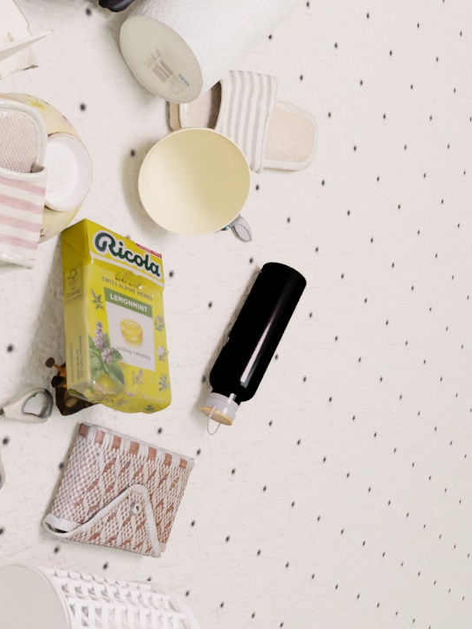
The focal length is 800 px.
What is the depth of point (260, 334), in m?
0.969
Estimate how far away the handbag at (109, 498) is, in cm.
89.3
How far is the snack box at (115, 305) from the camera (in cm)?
80.2
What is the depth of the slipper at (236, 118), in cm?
96.4
